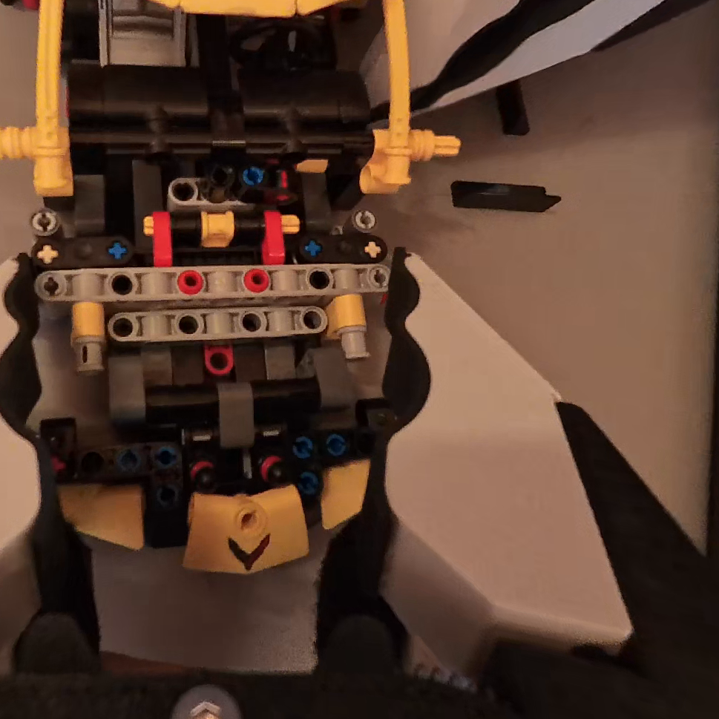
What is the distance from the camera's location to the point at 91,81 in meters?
0.12

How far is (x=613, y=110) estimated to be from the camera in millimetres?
235

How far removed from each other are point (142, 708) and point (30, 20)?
7.55 inches

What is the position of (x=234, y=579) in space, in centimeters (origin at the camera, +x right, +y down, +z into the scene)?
(-3.3, 5.4, 15.2)

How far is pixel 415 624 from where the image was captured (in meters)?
0.08

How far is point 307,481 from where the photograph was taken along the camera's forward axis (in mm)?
143

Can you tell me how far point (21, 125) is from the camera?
151 mm

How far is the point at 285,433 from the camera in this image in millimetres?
140

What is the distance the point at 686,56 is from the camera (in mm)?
256

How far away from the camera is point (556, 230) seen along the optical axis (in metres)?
0.21

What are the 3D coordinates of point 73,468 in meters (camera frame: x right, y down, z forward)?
(-0.062, 0.023, 0.121)

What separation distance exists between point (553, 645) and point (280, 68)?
0.433 feet

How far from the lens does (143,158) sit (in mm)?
124

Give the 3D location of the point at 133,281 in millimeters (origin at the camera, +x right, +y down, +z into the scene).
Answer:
(-53, -18, 128)
